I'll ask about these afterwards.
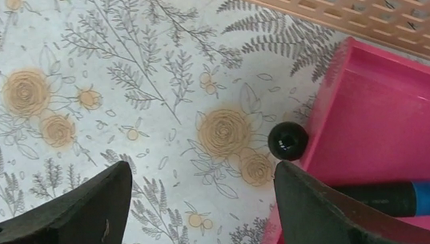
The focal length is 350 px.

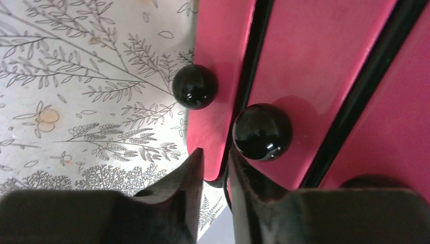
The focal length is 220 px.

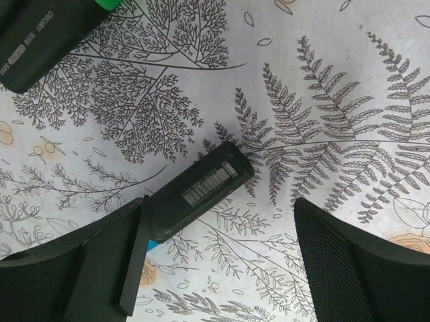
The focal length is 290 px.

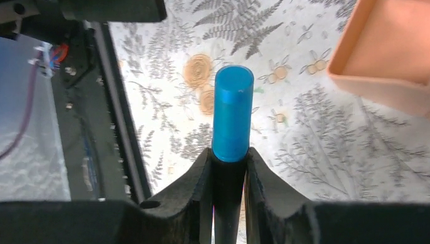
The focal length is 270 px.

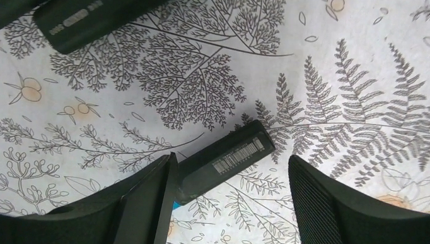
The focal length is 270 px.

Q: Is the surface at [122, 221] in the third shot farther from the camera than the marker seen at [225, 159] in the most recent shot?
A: no
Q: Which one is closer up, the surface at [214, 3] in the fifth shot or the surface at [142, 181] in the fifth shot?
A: surface at [142, 181] in the fifth shot
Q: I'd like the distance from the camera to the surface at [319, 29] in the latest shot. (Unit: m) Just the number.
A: 0.143
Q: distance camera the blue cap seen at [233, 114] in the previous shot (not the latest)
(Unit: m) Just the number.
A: 0.100
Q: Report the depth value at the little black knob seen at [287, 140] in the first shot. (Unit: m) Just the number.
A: 0.258
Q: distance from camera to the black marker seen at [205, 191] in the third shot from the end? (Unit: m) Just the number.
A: 0.155
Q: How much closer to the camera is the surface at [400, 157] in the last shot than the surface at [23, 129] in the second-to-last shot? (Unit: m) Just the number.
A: 0.344
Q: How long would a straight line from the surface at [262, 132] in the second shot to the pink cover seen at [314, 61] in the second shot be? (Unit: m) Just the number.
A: 0.040
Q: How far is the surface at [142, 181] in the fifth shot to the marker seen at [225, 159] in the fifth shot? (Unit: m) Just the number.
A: 0.072
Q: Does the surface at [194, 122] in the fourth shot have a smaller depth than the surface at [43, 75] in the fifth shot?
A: no
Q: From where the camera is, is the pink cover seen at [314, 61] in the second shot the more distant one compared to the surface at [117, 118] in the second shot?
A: no
